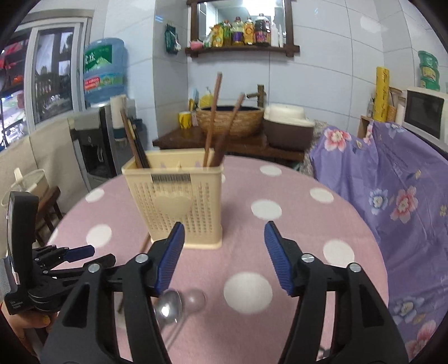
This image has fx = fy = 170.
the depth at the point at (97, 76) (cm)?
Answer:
Approx. 59 centimetres
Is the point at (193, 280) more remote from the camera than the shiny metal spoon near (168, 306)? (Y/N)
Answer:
Y
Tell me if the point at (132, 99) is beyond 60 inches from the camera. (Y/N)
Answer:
N
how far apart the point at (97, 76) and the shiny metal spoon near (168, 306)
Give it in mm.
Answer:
Approx. 1023 millimetres
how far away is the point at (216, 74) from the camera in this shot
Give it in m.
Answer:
Approx. 1.04 metres
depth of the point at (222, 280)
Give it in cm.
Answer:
Approx. 23 centimetres
